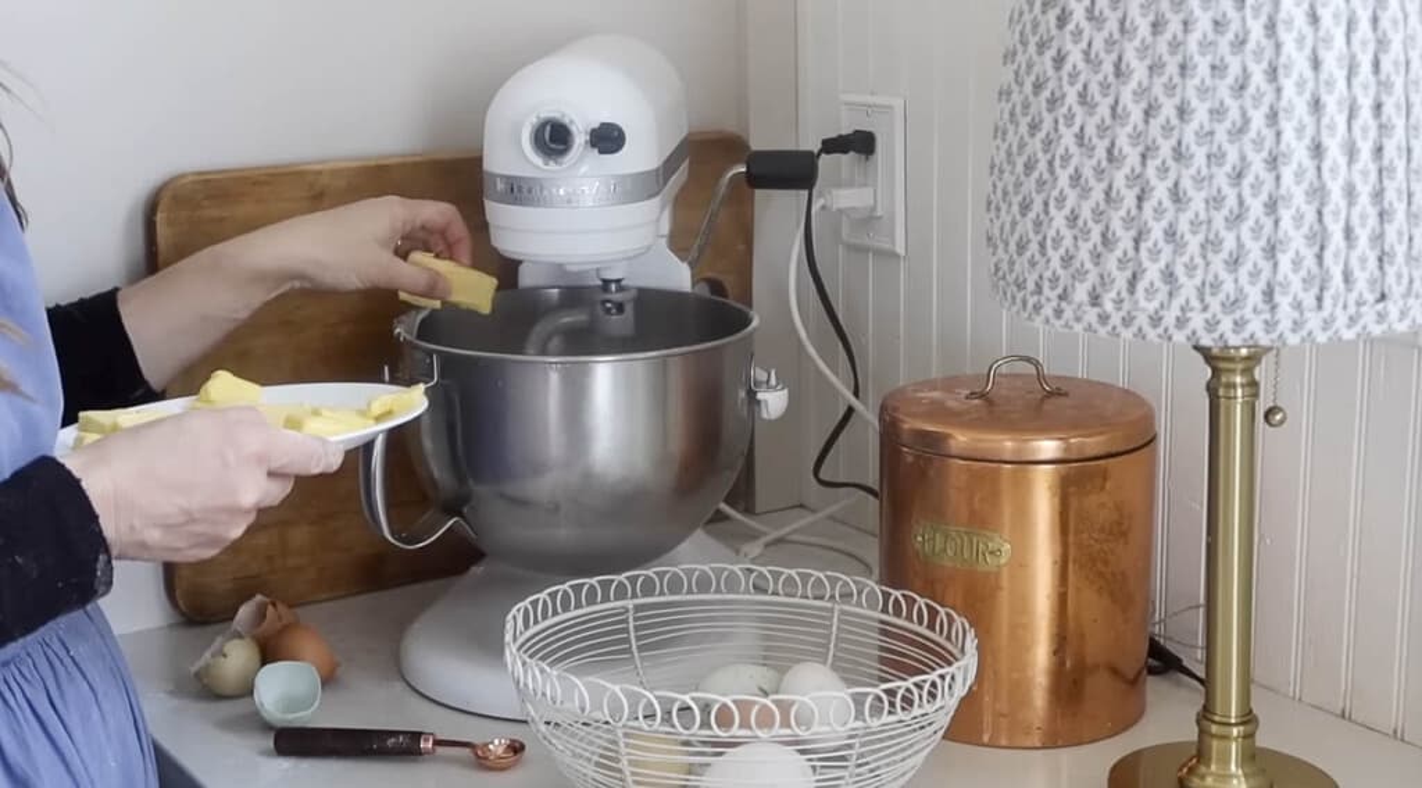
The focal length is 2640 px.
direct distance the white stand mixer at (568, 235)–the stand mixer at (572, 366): 10 centimetres
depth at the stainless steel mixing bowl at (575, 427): 158 centimetres
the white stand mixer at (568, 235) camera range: 163 centimetres
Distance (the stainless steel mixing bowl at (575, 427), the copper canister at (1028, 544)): 28 centimetres
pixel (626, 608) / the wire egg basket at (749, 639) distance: 8 centimetres
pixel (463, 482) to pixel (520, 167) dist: 20 centimetres
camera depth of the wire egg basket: 165 centimetres
